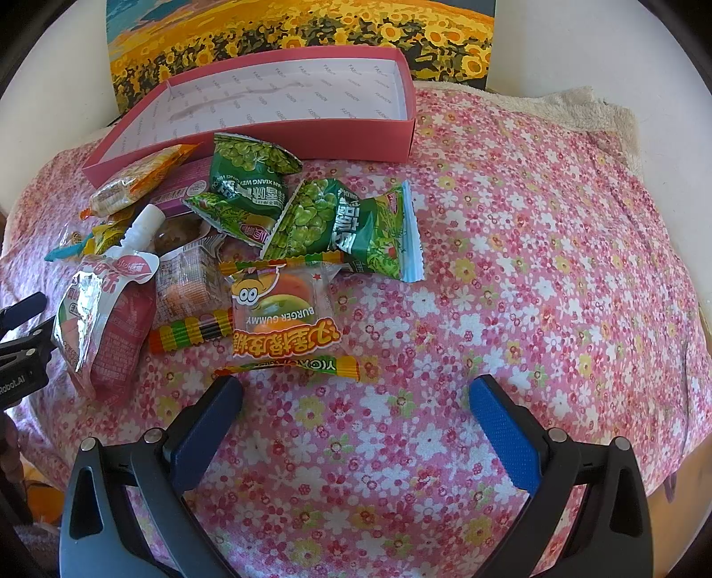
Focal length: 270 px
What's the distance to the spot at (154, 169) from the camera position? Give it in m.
0.104 metres
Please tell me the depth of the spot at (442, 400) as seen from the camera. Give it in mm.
101 millimetres
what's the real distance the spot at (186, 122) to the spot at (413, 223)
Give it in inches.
9.5 inches
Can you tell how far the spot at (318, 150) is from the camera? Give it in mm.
145 millimetres
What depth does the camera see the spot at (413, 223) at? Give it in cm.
10.6 centimetres
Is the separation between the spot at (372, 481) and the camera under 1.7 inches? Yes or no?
no
